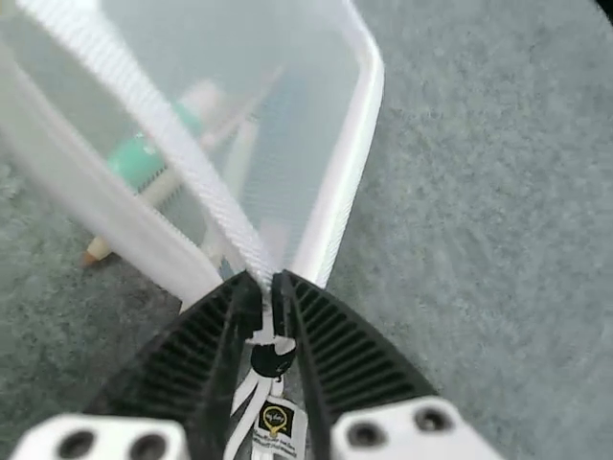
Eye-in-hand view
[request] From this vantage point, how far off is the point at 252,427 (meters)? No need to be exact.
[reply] 0.22 meters
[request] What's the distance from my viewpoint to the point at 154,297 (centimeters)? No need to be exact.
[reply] 21 centimeters
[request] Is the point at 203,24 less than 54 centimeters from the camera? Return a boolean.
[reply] True
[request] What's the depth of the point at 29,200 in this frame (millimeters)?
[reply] 208 millimeters
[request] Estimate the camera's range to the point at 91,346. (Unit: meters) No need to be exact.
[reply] 0.20 meters
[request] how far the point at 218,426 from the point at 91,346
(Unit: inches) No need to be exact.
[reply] 5 inches
